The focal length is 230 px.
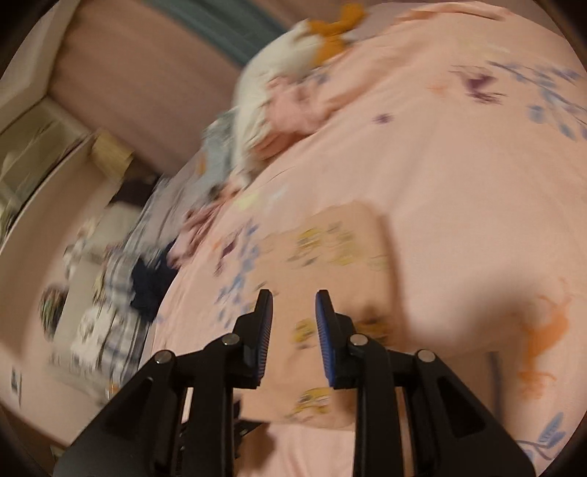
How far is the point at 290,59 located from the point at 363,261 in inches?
28.78

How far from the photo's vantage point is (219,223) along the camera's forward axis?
578mm

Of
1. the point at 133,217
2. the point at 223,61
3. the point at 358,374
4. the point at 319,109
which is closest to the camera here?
the point at 358,374

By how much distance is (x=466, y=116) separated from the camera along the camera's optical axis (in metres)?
0.193

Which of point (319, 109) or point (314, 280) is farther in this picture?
point (319, 109)

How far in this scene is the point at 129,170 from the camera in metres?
1.408

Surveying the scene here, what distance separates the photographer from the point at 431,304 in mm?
155

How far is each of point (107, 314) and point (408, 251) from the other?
106.3 centimetres

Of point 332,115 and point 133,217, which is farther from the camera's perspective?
point 133,217

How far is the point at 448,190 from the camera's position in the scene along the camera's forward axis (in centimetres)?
18.6

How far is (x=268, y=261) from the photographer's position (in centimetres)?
30.6

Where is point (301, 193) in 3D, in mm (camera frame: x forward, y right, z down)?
(387, 13, -80)

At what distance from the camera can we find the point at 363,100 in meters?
0.385

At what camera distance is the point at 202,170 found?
0.878 meters

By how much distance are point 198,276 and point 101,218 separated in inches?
47.51

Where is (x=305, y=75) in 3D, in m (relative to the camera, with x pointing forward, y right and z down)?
(0.601, 0.039, -0.545)

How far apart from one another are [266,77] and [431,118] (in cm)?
38.9

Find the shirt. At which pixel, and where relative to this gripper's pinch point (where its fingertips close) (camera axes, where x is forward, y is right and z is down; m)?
[341,250], offset (0.104, 0.048, -0.026)
